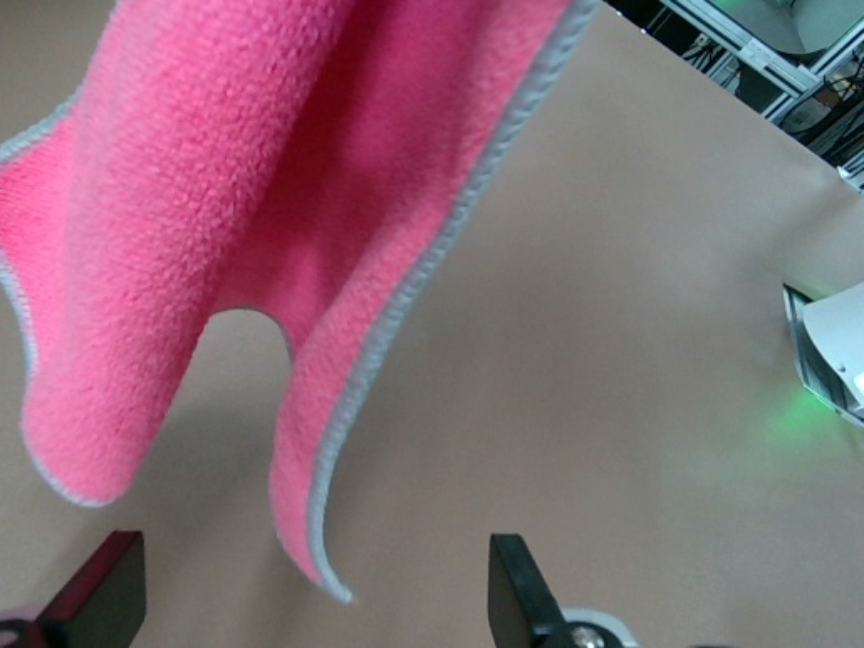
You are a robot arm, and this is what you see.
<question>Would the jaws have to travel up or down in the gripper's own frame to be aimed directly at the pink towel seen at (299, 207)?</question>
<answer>up</answer>
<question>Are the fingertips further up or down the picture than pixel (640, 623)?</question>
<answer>up</answer>
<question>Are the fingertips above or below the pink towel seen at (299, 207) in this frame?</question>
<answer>below</answer>
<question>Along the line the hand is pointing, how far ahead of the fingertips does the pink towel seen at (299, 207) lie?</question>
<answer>roughly 15 mm</answer>
